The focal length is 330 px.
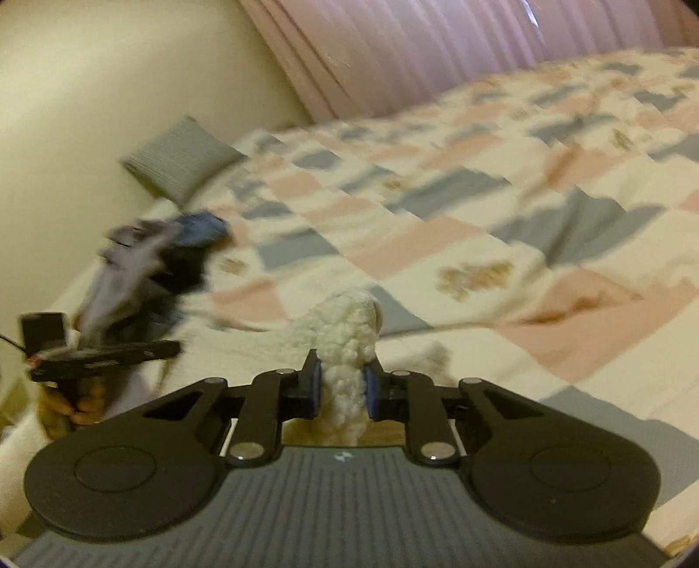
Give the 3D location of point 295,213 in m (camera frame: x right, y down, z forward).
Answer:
(-0.111, -0.154, 0.719)

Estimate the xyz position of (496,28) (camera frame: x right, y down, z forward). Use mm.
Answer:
(749, -1246, 1109)

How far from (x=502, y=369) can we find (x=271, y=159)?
3.849 ft

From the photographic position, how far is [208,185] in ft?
4.111

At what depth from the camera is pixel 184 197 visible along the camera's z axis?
1.174m

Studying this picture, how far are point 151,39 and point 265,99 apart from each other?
0.857 metres

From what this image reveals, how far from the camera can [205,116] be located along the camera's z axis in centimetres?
148.6

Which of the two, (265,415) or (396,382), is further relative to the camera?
(396,382)

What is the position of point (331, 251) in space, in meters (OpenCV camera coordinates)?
(-0.023, -0.047, 0.527)

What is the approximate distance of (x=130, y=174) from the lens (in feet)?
3.933

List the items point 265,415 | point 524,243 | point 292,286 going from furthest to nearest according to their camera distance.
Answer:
1. point 292,286
2. point 524,243
3. point 265,415

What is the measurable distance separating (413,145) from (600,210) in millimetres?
550

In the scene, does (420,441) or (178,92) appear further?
(178,92)

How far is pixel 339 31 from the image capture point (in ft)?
4.889

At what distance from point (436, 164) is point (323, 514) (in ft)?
1.988

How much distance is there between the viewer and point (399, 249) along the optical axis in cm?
41.9

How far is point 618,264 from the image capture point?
0.700 feet

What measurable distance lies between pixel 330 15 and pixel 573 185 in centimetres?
184.5

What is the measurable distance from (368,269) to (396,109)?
5.509 feet

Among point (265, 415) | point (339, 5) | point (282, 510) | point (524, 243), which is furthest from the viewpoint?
point (339, 5)

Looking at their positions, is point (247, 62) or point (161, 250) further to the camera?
point (247, 62)

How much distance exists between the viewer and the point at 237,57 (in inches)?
64.02

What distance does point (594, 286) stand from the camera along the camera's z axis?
8.56 inches
